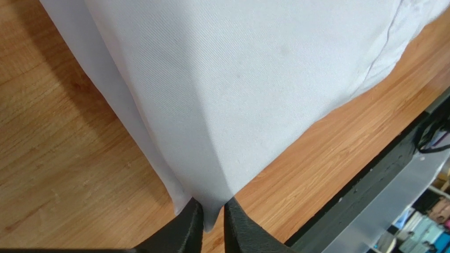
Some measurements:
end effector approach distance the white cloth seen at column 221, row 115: 1.5 cm
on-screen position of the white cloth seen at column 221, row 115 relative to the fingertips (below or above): above
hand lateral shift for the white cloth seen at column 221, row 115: 0.4 cm right
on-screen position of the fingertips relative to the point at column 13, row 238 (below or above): above
